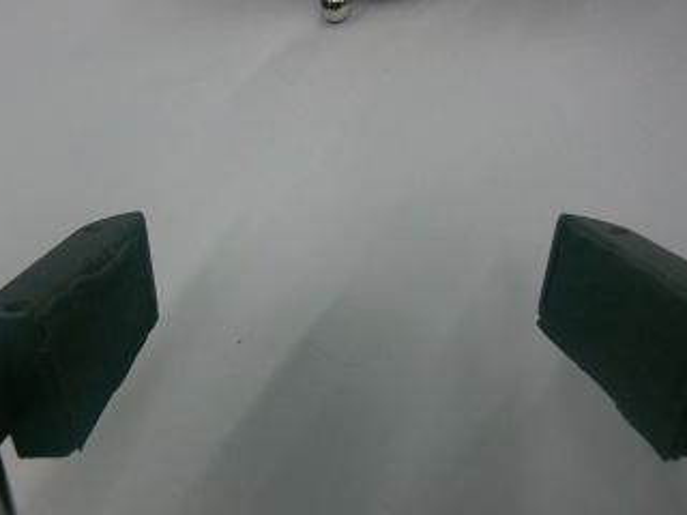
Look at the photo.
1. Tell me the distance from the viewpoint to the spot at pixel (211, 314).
13.4 cm
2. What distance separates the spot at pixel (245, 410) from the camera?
11.9 cm
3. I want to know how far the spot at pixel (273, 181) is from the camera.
15.5 cm
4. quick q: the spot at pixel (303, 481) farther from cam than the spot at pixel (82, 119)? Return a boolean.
false
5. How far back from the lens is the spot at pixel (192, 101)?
18.1 cm
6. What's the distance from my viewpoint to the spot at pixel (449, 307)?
12.5 cm
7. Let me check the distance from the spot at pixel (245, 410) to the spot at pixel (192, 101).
12.3 cm
